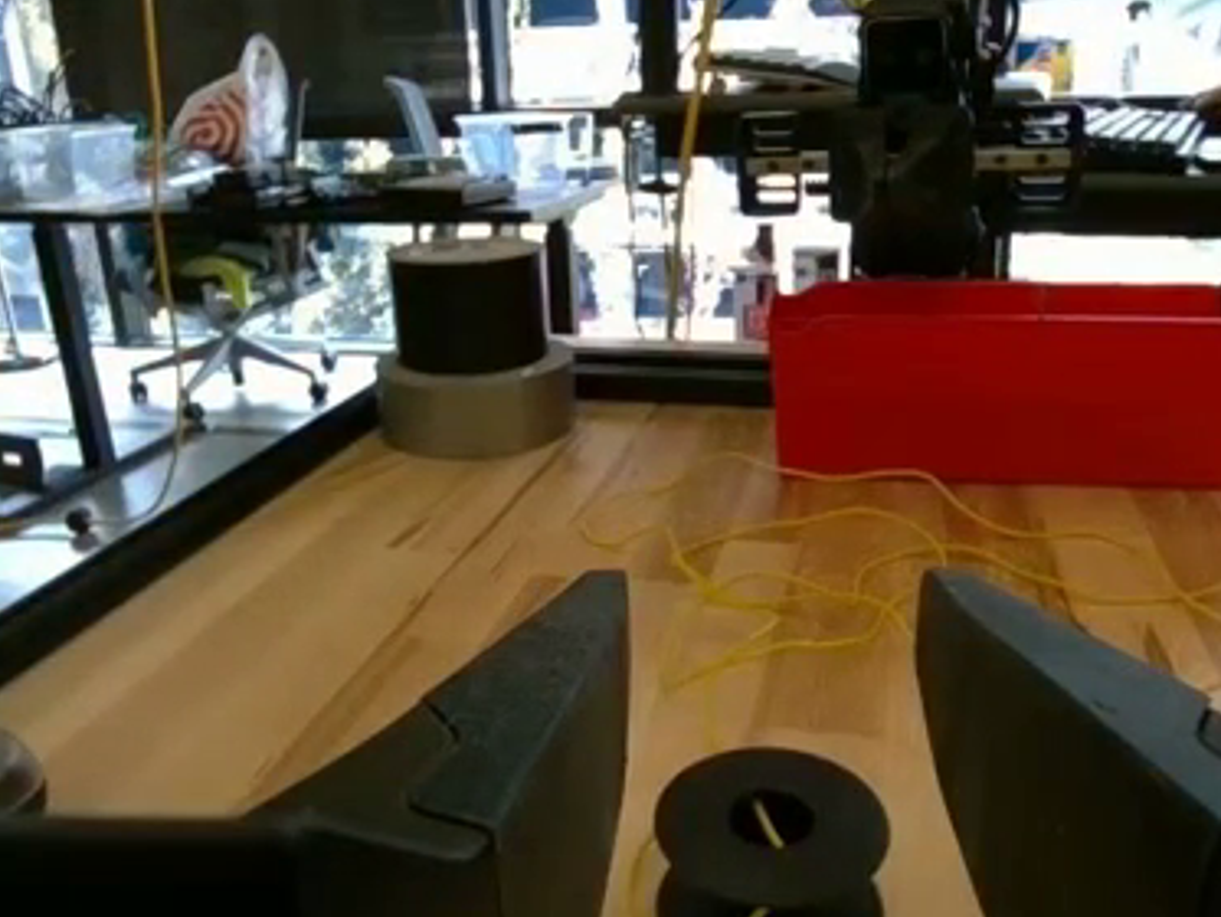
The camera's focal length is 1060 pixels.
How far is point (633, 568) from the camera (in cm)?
54.9
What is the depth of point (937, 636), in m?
0.099
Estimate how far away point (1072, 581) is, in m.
0.536
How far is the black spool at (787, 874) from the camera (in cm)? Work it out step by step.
Actual size ≈ 5.6 cm
Endpoints: (669, 874), (875, 874)
Size in pixels = 875 − 669 = 206 px
Distance from the camera = focal length × actual size / size in pixels = 1060 × 5.6 / 206 = 28.8 cm
